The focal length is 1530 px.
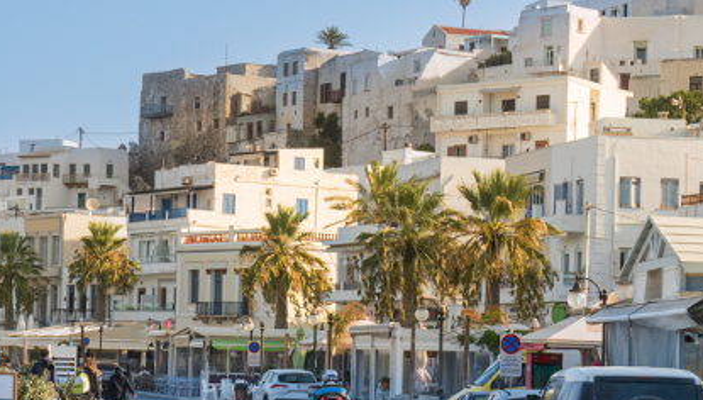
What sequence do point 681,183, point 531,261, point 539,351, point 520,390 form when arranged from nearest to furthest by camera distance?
1. point 520,390
2. point 539,351
3. point 531,261
4. point 681,183

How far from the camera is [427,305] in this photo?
64029 millimetres

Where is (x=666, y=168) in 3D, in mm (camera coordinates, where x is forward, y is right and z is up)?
(69616, 13969, 1385)

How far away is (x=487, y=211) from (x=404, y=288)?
13.4ft

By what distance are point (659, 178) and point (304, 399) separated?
930 inches

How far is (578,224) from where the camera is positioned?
66.0 meters

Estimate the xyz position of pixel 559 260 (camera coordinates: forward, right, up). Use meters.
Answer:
(66.91, 8.93, -2.60)

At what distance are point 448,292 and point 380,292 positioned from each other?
4.10m

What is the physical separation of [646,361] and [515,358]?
179 inches

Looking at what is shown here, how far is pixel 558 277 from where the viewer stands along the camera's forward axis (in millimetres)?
64367

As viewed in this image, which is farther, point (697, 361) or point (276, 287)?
point (276, 287)

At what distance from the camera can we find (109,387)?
3963 cm

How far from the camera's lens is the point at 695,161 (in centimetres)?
7048

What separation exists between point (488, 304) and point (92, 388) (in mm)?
18970

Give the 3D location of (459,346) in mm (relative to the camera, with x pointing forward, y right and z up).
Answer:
(59639, 4161, -5659)

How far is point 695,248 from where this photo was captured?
32.6m

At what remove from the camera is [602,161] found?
224ft

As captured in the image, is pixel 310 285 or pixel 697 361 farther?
pixel 310 285

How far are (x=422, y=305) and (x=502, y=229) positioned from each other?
11.6m

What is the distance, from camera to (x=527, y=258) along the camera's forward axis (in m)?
54.4

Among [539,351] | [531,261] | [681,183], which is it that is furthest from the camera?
[681,183]

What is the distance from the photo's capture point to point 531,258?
2157 inches

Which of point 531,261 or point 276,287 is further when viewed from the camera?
point 276,287
